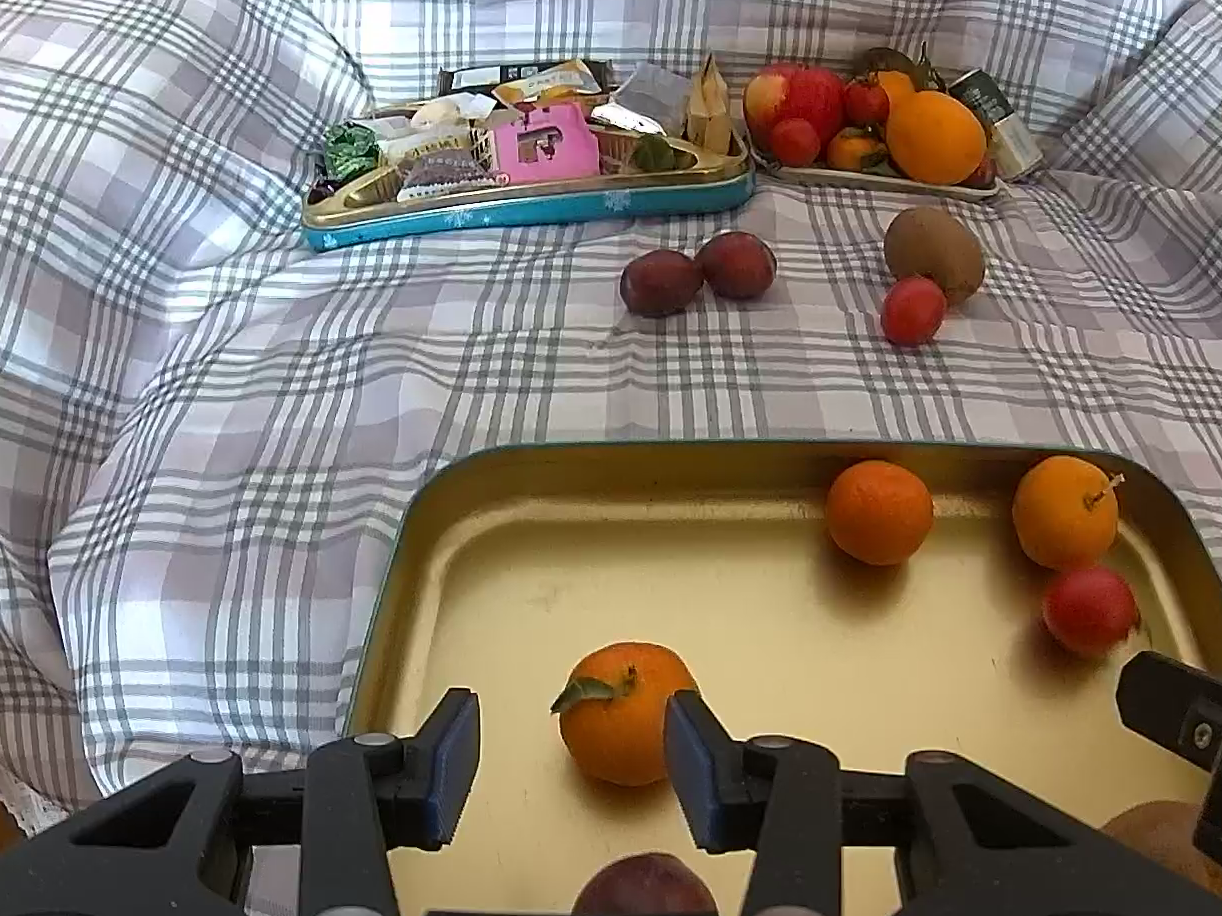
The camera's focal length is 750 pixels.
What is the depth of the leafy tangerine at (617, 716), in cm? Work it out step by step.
Real size ≈ 4.3 cm
Endpoints: (597, 782), (641, 641)
Apparent size = √((641 − 597)² + (782 − 641)²) = 148 px
Distance = focal length × real size ÷ apparent size = 750 × 4.3 ÷ 148 = 21.8 cm
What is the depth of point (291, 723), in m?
0.27
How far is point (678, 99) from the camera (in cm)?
47.0
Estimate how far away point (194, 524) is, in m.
0.31
